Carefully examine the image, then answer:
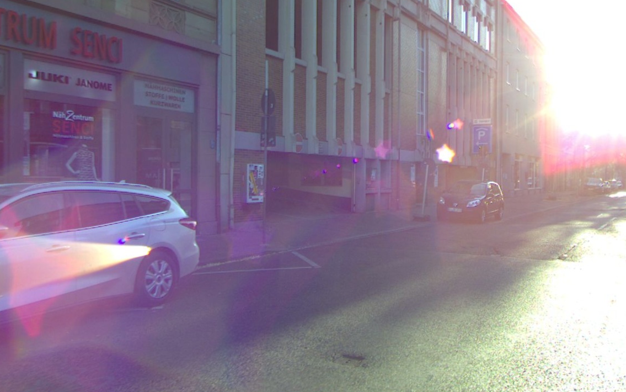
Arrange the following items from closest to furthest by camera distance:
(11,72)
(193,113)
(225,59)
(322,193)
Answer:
(11,72)
(193,113)
(225,59)
(322,193)

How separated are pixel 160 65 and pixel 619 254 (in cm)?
1020

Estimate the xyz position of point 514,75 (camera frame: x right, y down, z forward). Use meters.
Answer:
(14.86, -8.57, 41.00)

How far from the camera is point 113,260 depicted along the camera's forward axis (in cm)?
592

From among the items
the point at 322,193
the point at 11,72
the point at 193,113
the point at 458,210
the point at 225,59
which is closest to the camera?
the point at 11,72

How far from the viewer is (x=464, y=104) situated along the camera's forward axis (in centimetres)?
3110

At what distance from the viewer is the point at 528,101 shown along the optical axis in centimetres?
4537

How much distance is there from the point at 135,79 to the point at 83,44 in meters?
1.61

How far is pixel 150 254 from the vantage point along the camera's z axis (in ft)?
21.0

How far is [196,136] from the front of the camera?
43.6ft

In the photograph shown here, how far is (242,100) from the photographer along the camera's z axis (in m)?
14.7

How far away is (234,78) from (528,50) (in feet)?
123

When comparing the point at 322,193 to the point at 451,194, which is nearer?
the point at 451,194

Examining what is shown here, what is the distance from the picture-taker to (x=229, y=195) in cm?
1431

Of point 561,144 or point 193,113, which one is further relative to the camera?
point 561,144

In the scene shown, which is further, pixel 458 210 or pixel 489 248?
pixel 458 210

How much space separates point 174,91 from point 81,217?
24.9ft

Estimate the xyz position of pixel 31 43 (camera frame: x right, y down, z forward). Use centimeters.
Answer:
(-503, -261, 947)

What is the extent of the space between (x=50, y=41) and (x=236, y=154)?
19.0 ft

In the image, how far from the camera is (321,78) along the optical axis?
18538 millimetres

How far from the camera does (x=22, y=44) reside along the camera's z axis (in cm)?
939

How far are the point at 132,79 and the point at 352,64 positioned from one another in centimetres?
1000

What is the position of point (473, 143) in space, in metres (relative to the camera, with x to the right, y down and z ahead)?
(9.67, -3.05, 33.47)
